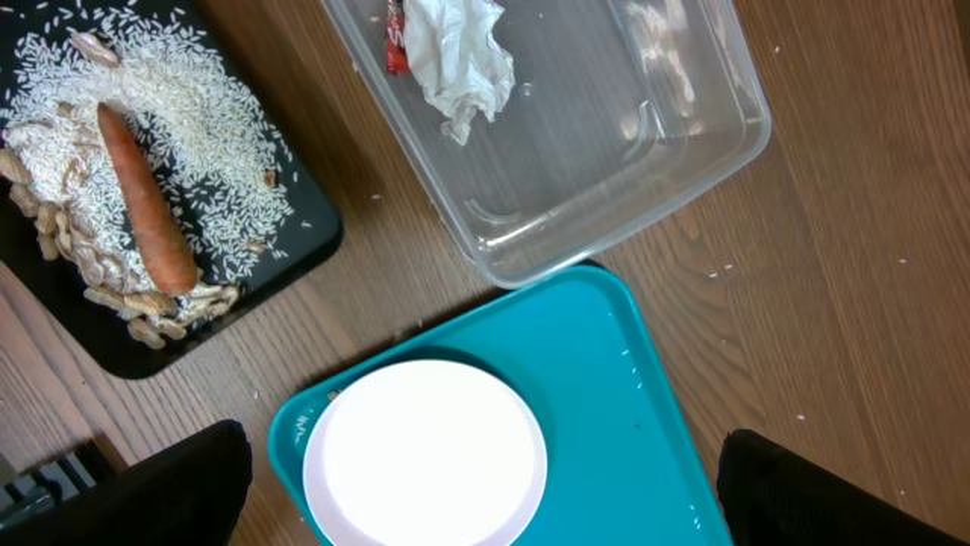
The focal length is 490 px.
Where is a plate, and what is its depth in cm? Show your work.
Position in the image: (426, 457)
Opposite edges: (305, 452), (546, 452)
Size in pixels = 546 − 305 = 241 px
Actual size ≈ 18.2 cm
Depth = focal length × actual size / size in pixels = 490 × 18.2 / 241 = 37.0 cm
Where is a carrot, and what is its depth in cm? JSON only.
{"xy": [146, 199], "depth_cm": 30.9}
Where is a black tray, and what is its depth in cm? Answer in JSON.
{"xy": [290, 228], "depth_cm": 34.2}
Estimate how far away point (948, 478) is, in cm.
47.2
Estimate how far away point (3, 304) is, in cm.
33.4
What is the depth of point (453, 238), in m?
0.367
